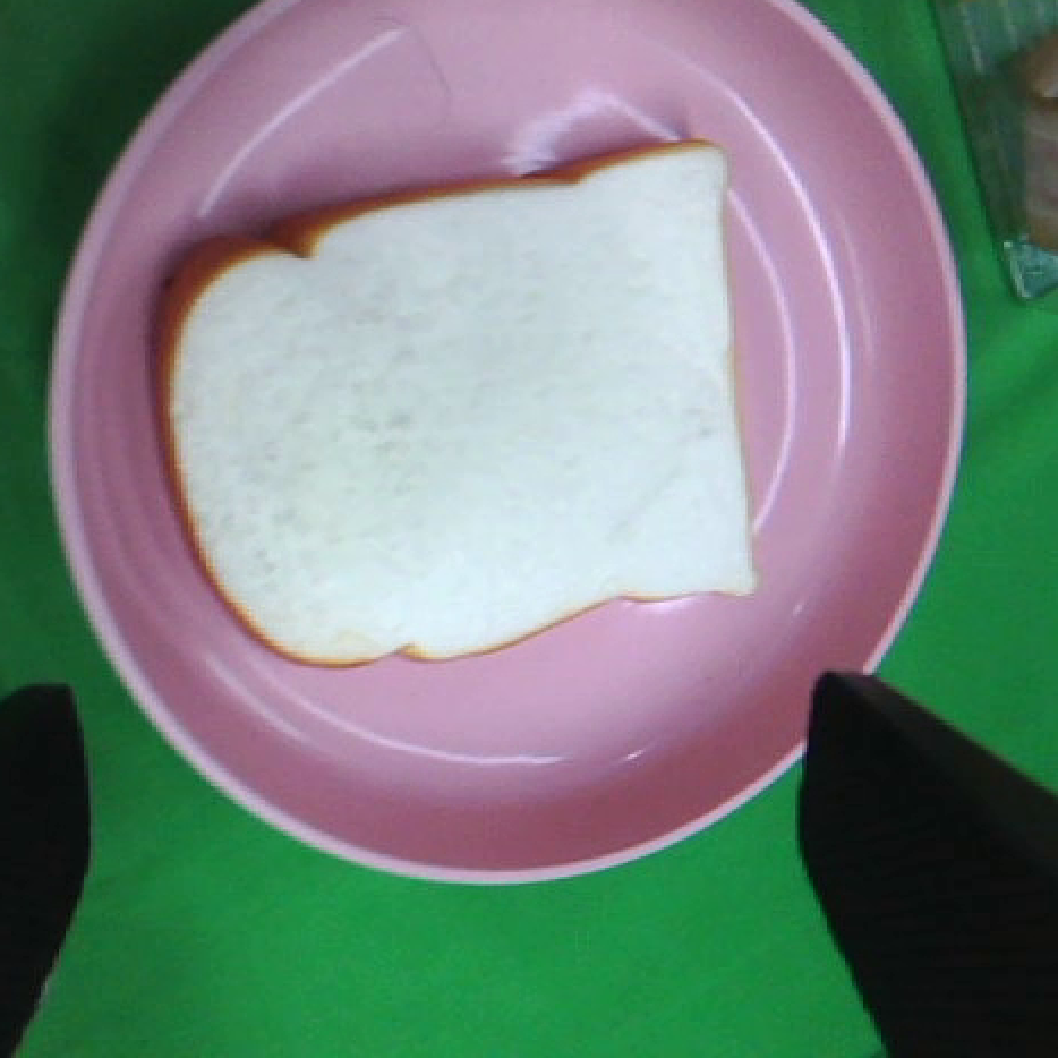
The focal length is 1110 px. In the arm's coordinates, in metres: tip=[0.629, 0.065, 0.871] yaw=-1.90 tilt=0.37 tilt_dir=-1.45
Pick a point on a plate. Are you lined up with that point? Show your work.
Plate: pixel (565, 753)
Going straight down, the gripper lands at: (242, 509)
Error right in the image ≈ 0.082 m
Error up in the image ≈ -0.070 m
Image right, in the arm's axes = (cos(yaw), sin(yaw)) = (cos(-1.90), sin(-1.90)) = (-0.323, -0.946)
Image up, in the arm's axes = (-sin(yaw), cos(yaw)) = (0.946, -0.323)
Move = error right × image right + error up × image up = 0.082 × (-0.323, -0.946) + (-0.070) × (0.946, -0.323) = (-0.093, -0.055) m
New position = tip + move = (0.629, 0.065) + (-0.093, -0.055) = (0.536, 0.010) m
Length of the move = √((-0.093)² + (-0.055)²) = 0.108 m
Lined up (within 0.02 m)? 0.108 ≥ 0.02, so no
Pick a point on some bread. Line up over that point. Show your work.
Bread: pixel (449, 402)
Going straight down, the gripper lands at: (242, 509)
Error right in the image ≈ 0.042 m
Error up in the image ≈ 0.022 m
Image right, in the arm's axes = (cos(yaw), sin(yaw)) = (cos(-1.90), sin(-1.90)) = (-0.323, -0.946)
Image up, in the arm's axes = (-sin(yaw), cos(yaw)) = (0.946, -0.323)
Move = error right × image right + error up × image up = 0.042 × (-0.323, -0.946) + 0.022 × (0.946, -0.323) = (0.007, -0.047) m
New position = tip + move = (0.629, 0.065) + (0.007, -0.047) = (0.636, 0.018) m
Length of the move = √(0.007² + (-0.047)²) = 0.048 m
Lined up to begin with (within 0.02 m)? 0.048 ≥ 0.02, so no
